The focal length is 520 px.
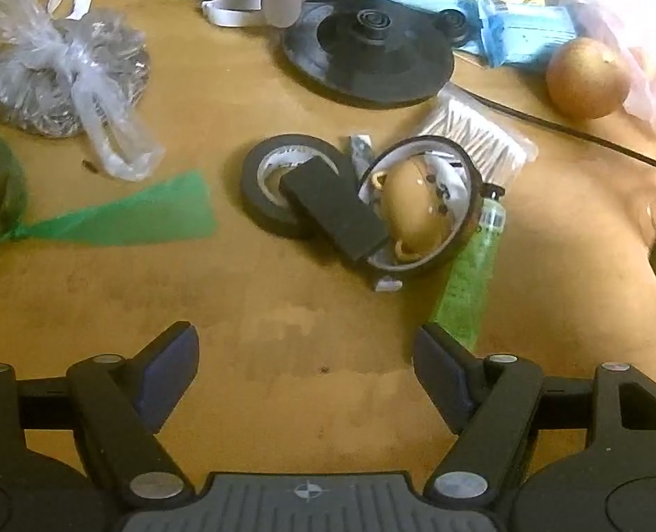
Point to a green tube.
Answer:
[471,273]

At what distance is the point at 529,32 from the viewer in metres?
0.318

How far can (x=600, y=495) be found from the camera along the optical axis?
0.180ft

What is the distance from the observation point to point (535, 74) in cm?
33.5

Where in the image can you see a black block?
(340, 208)

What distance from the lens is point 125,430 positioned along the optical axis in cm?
7.4

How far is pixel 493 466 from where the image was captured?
68 millimetres

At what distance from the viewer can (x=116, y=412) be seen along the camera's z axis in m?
0.079

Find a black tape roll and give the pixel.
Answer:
(256, 188)

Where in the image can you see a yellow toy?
(416, 204)
